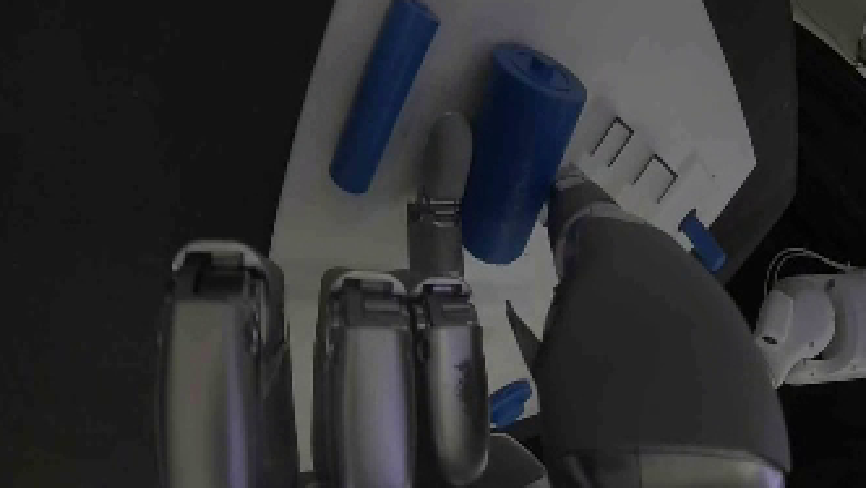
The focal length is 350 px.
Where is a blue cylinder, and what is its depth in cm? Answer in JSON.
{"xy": [530, 108], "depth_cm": 10.1}
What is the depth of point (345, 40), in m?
0.09
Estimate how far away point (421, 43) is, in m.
0.09
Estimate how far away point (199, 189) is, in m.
0.10
